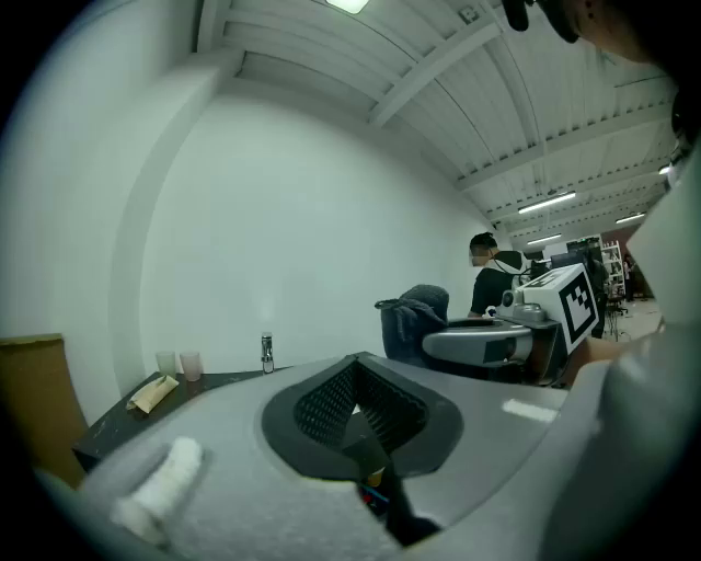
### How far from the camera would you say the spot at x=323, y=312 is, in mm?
789 mm

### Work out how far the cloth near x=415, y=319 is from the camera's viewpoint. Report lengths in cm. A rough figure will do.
14 cm

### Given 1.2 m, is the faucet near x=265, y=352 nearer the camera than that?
yes

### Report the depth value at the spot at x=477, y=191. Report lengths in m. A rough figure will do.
2.35 m

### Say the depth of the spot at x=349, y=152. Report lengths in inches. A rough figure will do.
42 in

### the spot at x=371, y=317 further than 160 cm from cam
no

